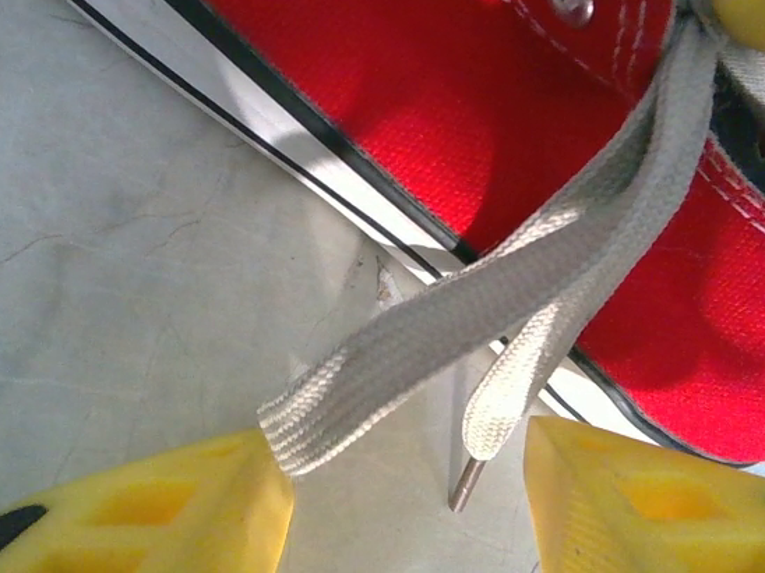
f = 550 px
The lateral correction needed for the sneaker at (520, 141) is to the right.
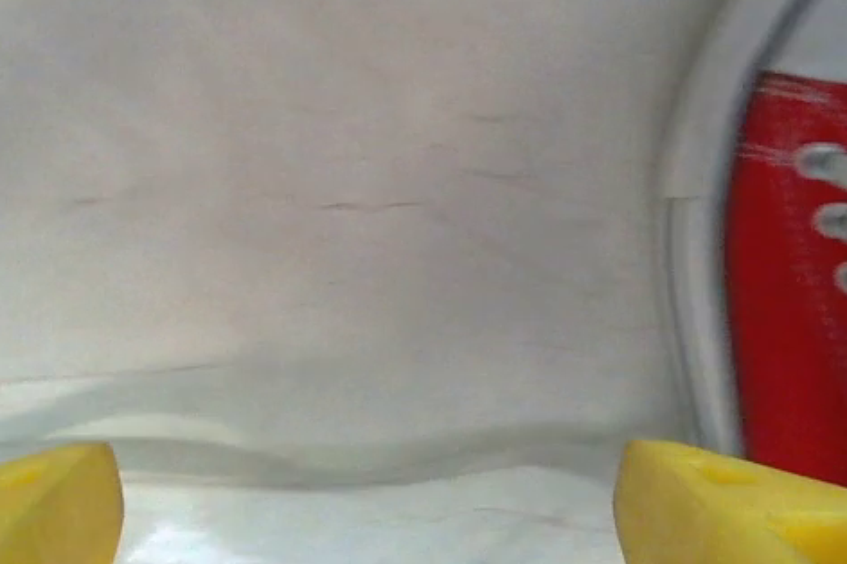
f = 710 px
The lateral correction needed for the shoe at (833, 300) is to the right.
